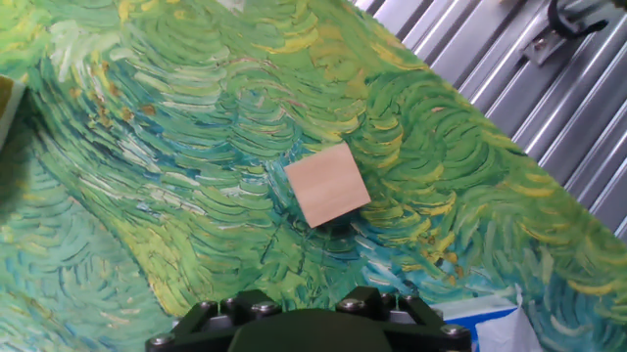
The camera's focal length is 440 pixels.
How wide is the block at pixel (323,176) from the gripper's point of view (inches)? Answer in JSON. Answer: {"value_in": 2.4}
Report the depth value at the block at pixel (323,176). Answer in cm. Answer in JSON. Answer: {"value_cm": 39.6}
